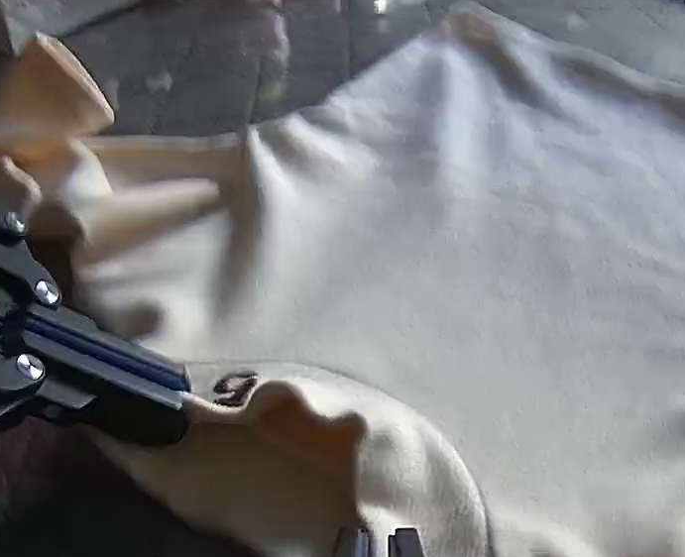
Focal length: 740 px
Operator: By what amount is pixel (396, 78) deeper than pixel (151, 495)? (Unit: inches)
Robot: 7.6
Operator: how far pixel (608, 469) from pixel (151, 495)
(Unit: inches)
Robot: 5.3
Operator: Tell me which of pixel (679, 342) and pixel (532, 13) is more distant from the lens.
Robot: pixel (532, 13)
